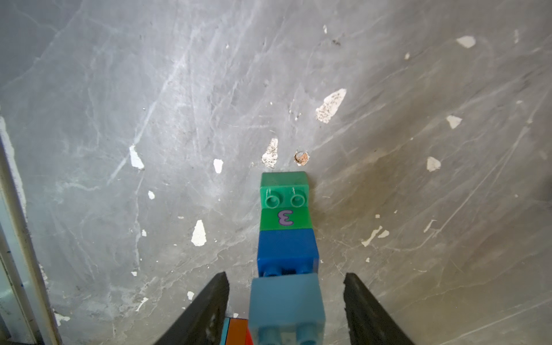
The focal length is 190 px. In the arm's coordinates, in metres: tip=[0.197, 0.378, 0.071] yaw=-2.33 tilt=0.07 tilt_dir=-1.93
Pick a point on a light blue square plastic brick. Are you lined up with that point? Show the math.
Light blue square plastic brick: at (285, 301)
Where the gripper would land: (283, 284)
Error right in the image: about 0.000 m
Error up in the image: about 0.000 m
Image right, in the arm's axes = (cos(yaw), sin(yaw)) = (cos(-2.33), sin(-2.33)) = (-0.688, -0.725)
Image up, in the arm's axes = (-sin(yaw), cos(yaw)) = (0.725, -0.688)
Move = error right * image right + error up * image up = 0.000 * (-0.688, -0.725) + 0.000 * (0.725, -0.688) = (0.000, 0.000) m
Goal = tip + move = (0.197, 0.378) + (0.000, 0.000) = (0.197, 0.378) m
Distance to move = sqrt(0.000^2 + 0.000^2) = 0.000 m
Lined up (within 0.02 m)? 0.000 < 0.02, so yes
